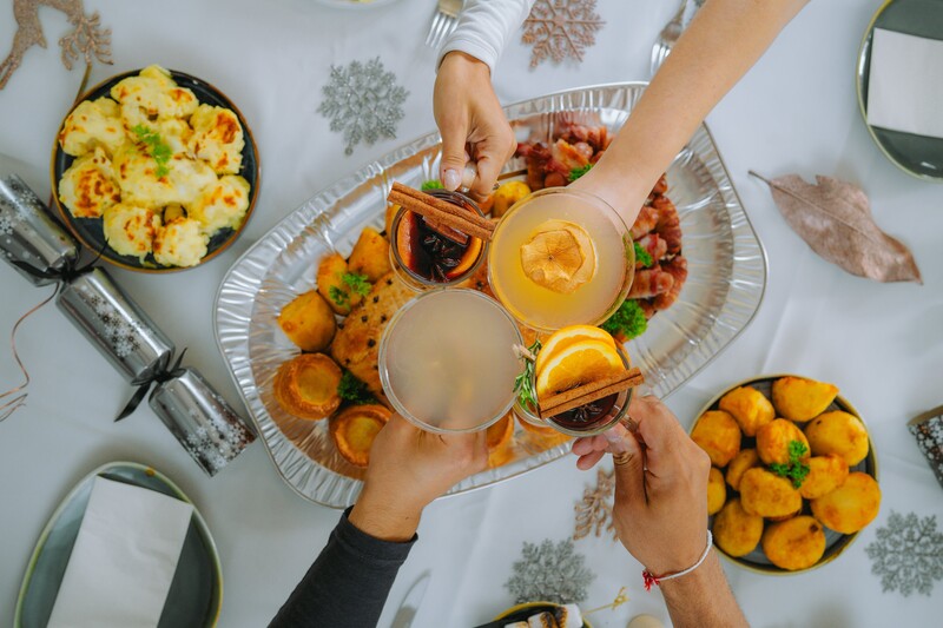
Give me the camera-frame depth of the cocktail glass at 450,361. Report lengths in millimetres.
598 millimetres

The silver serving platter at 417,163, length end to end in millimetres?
514 millimetres

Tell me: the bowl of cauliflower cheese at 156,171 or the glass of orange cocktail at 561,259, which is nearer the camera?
the glass of orange cocktail

